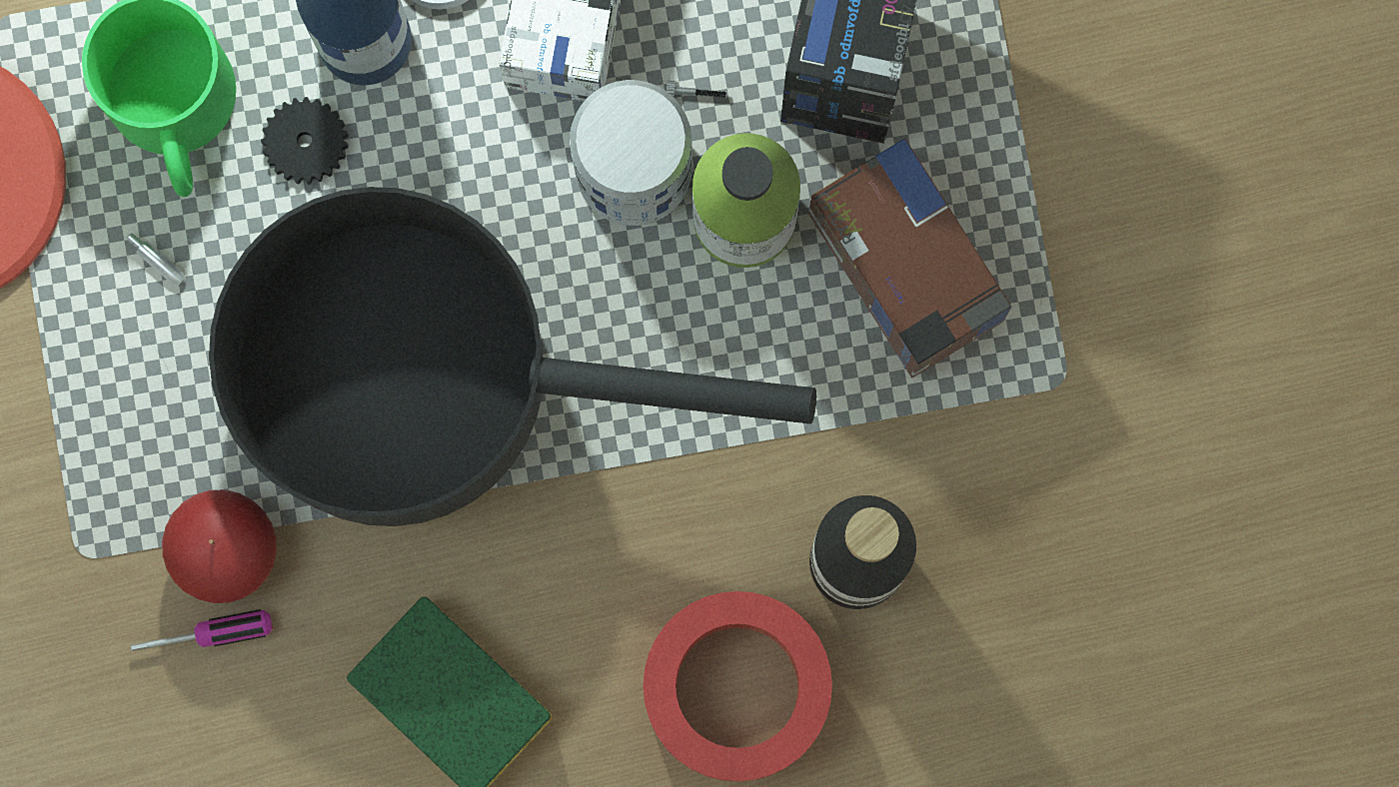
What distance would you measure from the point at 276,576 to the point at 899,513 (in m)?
0.412

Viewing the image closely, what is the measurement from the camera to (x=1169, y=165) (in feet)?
8.296

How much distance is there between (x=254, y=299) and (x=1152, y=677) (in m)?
0.609

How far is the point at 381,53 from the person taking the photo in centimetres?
245.8

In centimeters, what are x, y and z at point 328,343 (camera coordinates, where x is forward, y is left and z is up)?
(251.2, 23.4, 3.2)

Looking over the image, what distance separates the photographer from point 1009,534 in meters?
2.503

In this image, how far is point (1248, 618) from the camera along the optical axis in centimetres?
249.7

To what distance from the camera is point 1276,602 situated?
8.195 feet

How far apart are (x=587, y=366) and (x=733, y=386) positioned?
9.1cm

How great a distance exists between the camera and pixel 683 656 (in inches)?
96.39

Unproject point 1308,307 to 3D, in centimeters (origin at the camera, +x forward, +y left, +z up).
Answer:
(251.8, -38.4, 5.5)

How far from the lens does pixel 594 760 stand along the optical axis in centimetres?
248.8

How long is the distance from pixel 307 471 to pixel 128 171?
22.4cm

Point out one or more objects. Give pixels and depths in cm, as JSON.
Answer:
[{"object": "sponge", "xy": [449, 696], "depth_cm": 245.8}, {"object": "bottle", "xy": [745, 200], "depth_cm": 236.4}]

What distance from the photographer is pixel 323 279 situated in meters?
2.516
